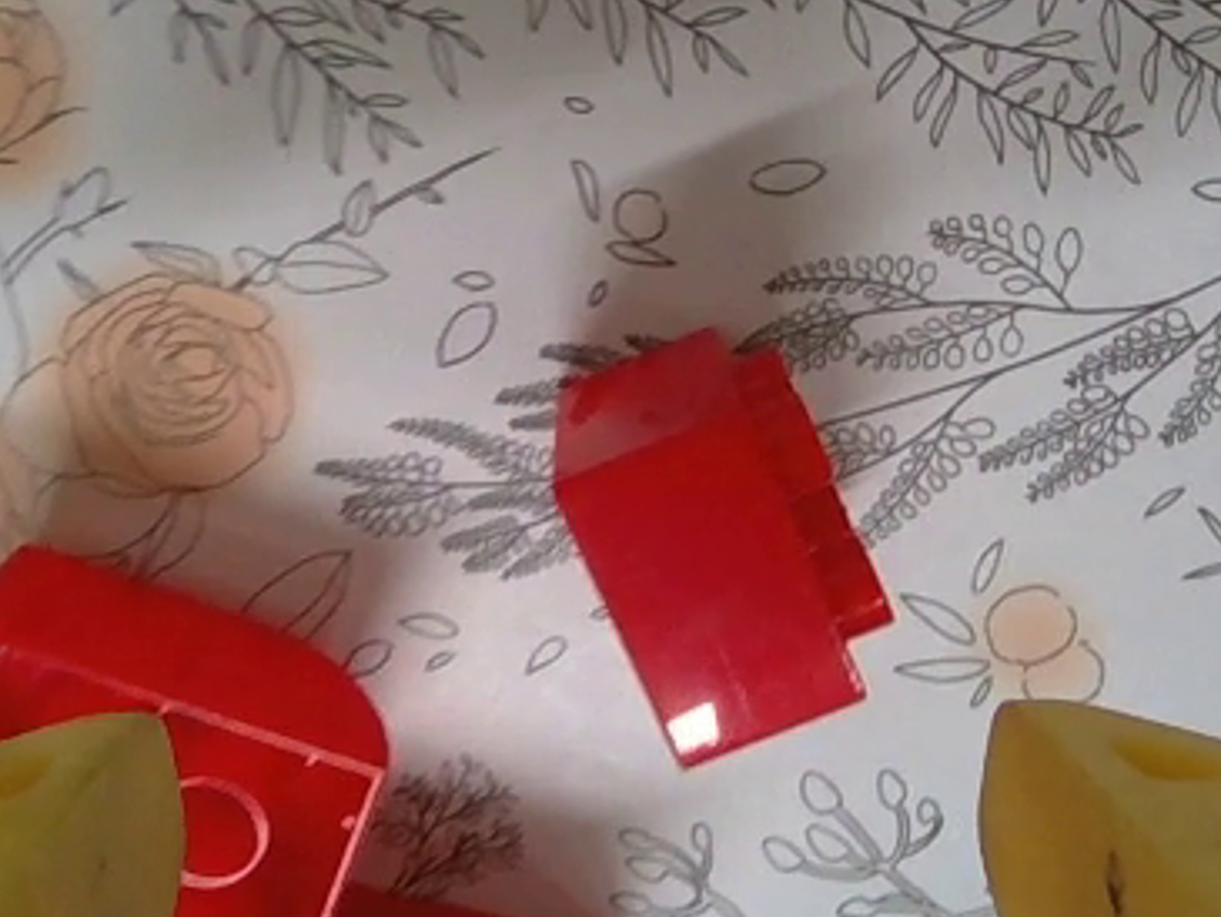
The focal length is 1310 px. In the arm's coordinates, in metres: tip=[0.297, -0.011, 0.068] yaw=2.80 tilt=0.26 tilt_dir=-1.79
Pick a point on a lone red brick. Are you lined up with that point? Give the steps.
Lone red brick: at (707, 547)
Going straight down, the gripper lands at: (587, 573)
Gap right in the picture ≈ 0.012 m
Gap up in the picture ≈ 0.003 m
Picture right, in the arm's axes = (cos(yaw), sin(yaw)) = (cos(2.80), sin(2.80)) = (-0.942, 0.335)
Picture up, in the arm's axes = (-sin(yaw), cos(yaw)) = (-0.335, -0.942)
Move = gap right * picture right + gap up * picture up = 0.012 * (-0.942, 0.335) + 0.003 * (-0.335, -0.942) = (-0.012, 0.001) m
Target = tip + move = (0.297, -0.011) + (-0.012, 0.001) = (0.285, -0.010) m
Distance to move = sqrt((-0.012)^2 + 0.001^2) = 0.012 m
Lined up (within 0.02 m)? 0.012 < 0.02, so yes
